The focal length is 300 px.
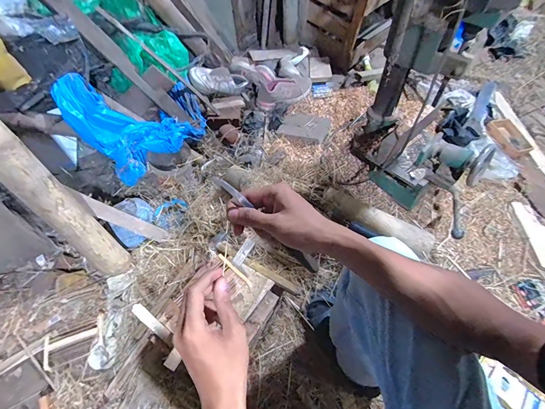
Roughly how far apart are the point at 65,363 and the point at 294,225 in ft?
2.498

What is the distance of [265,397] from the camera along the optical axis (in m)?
0.675

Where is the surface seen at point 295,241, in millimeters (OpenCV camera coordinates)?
(26, 41, 333)

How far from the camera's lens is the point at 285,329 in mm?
759

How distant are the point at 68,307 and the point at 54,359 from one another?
0.128 meters

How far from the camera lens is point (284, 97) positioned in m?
1.174

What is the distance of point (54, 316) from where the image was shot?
2.628 feet

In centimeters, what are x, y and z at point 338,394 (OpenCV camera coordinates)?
(15.5, 44.4, 70.4)

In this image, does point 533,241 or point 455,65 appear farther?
point 533,241

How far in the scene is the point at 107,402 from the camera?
68.1 centimetres

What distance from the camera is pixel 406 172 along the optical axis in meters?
0.843

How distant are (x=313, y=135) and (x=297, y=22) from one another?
0.616 m

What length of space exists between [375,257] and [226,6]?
4.230 feet

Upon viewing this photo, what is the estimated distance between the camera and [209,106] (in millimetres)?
1099

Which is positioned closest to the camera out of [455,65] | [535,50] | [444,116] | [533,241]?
[455,65]

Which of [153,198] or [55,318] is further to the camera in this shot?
[153,198]

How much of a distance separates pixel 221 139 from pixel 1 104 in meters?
0.611

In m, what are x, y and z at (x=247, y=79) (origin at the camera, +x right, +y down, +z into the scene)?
(-0.101, -0.503, 1.210)

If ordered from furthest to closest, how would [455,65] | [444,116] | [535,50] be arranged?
[535,50] > [444,116] > [455,65]

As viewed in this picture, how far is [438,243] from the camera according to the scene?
0.916m

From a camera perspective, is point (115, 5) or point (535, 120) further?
point (535, 120)

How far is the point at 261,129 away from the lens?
1139mm

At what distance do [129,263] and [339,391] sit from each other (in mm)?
631
